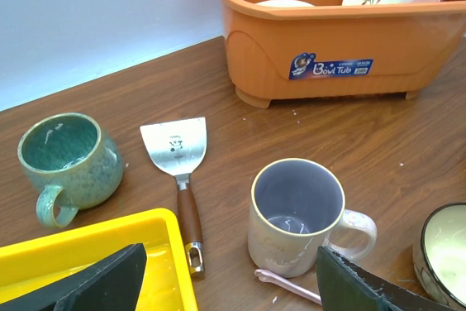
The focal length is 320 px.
**Would an arrow drawn from the gripper pointing toward the teal mug aim to the right or left?**
left

**Would turning the camera right swing it away from or toward the teal mug?**
away from

**After spinning the image a half circle, would the plastic bin at column 329, row 49 lie left or right of centre?**
left

**Is the right half of the image free of the part of the plastic bin at column 329, row 49?**
no

